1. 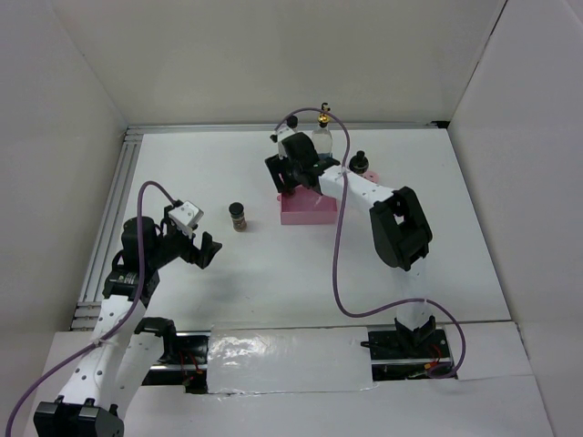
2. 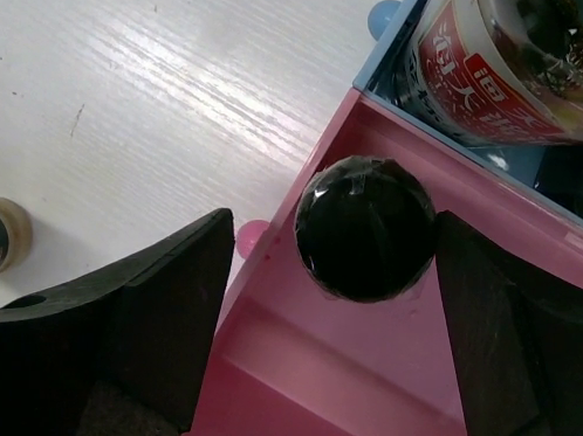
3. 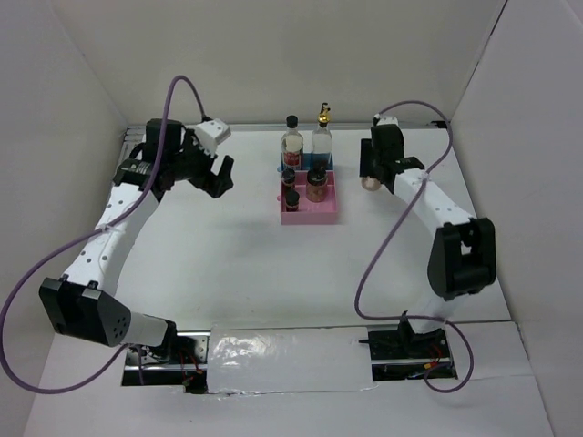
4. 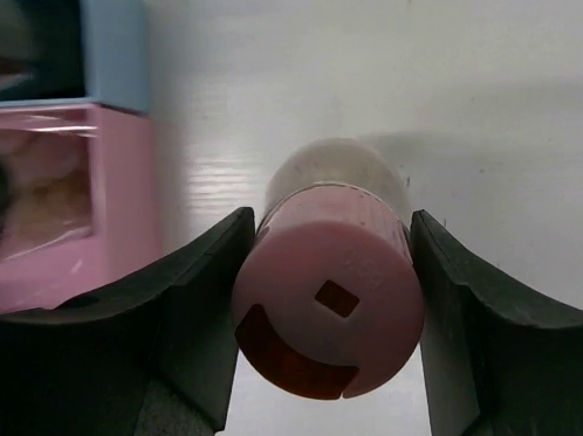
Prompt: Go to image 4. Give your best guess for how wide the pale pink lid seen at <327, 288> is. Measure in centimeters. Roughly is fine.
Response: 4

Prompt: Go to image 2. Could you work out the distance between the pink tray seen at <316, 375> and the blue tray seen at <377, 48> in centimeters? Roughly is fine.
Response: 17

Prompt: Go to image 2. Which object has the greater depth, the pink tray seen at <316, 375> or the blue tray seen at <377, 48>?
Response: pink tray

